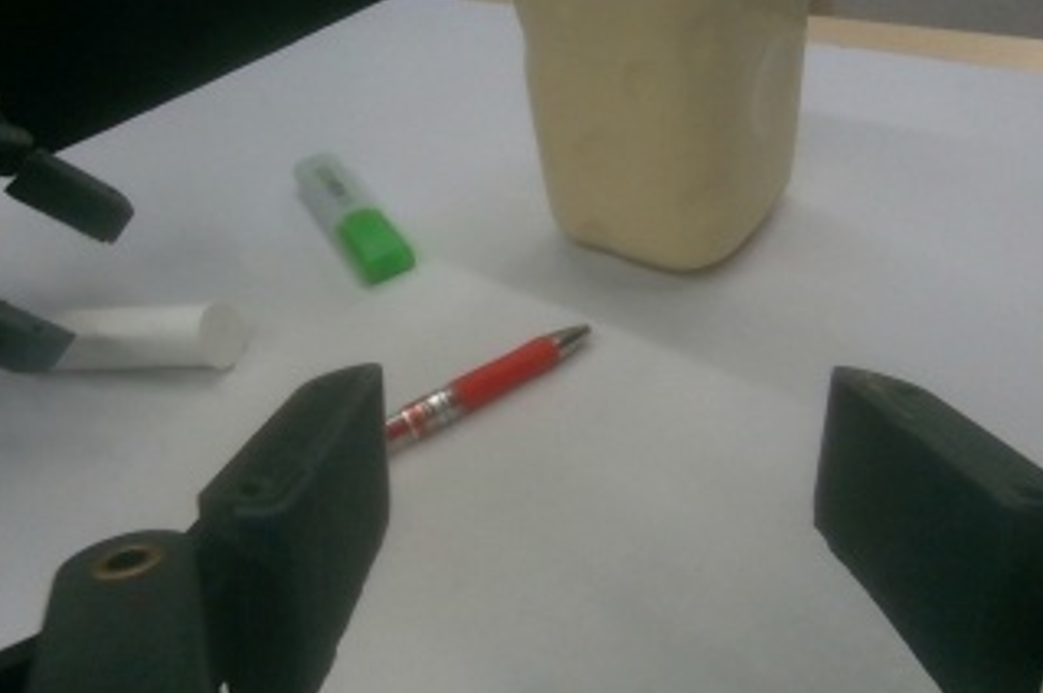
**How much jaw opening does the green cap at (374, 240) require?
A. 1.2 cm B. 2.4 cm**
B

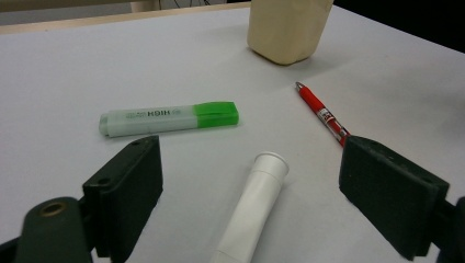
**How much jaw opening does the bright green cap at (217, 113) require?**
2.3 cm

